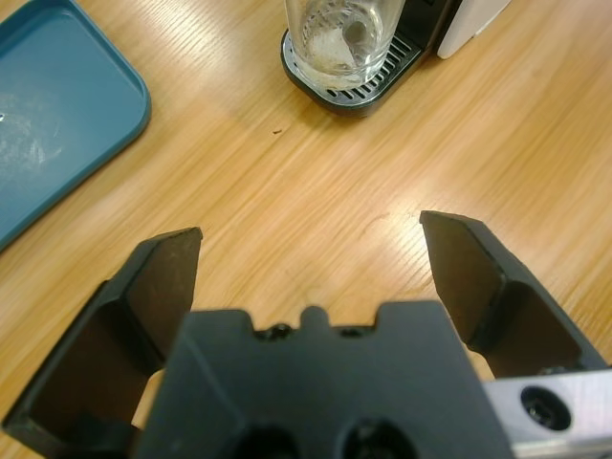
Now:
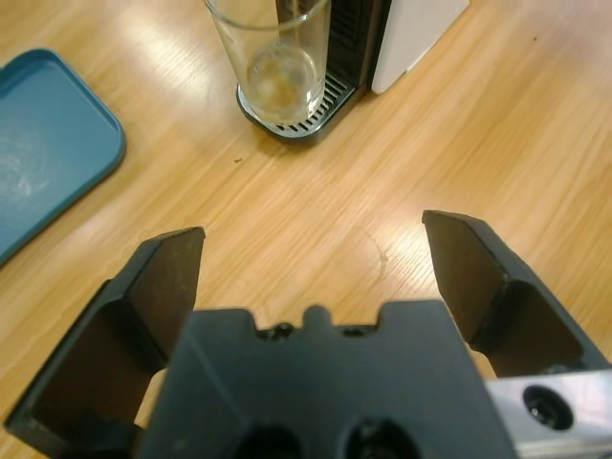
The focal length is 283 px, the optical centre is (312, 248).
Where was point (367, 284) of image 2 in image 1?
[420, 280]
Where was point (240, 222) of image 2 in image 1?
[279, 203]
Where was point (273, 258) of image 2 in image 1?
[316, 246]
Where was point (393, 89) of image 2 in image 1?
[459, 55]
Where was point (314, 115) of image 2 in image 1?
[372, 80]
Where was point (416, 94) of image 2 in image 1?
[484, 62]
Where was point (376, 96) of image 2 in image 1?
[440, 61]
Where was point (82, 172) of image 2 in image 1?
[102, 138]
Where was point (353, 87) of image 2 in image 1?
[419, 49]
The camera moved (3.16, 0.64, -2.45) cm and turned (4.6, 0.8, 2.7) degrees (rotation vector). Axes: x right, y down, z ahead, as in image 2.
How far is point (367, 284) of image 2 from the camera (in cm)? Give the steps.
Match in image 1: (420, 280)
Lens distortion: small
Corrected for the turn = (420, 280) rotated by (-4.6, -0.8, -2.7) degrees = (419, 298)
Parallax in x = 419 - 367 = 52 px
Pixels from centre = 419 - 312 = 107 px
Depth = (focal length · move right - pixels from centre · move ahead) / parallax = (283 · 3.16 - 107 · (-2.45)) / 52 = (894.28 - (-262.15)) / 52 = 1156.43 / 52 = 22.2 cm
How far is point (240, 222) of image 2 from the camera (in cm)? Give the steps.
Match in image 1: (279, 203)
Lens distortion: small
Corrected for the turn = (279, 203) rotated by (-4.6, -0.8, -2.7) degrees = (274, 228)
Parallax in x = 274 - 240 = 34 px
Pixels from centre = 274 - 312 = -38 px
Depth = (focal length · move right - pixels from centre · move ahead) / parallax = (283 · 3.16 - (-38) · (-2.45)) / 34 = (894.28 - 93.1) / 34 = 801.18 / 34 = 23.6 cm
